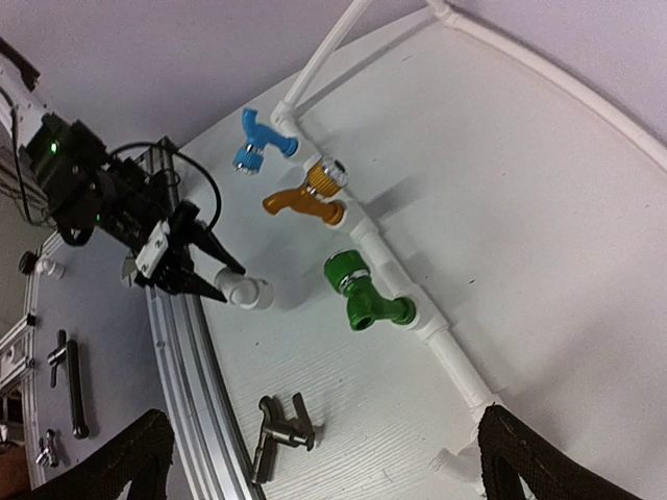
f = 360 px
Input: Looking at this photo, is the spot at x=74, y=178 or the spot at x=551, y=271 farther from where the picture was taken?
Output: The spot at x=551, y=271
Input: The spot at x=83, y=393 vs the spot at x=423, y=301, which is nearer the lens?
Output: The spot at x=423, y=301
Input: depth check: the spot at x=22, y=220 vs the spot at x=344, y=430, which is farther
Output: The spot at x=22, y=220
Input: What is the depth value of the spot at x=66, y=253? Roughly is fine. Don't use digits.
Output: Twenty-nine inches
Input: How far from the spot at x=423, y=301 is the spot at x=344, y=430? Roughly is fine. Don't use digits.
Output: Seven inches
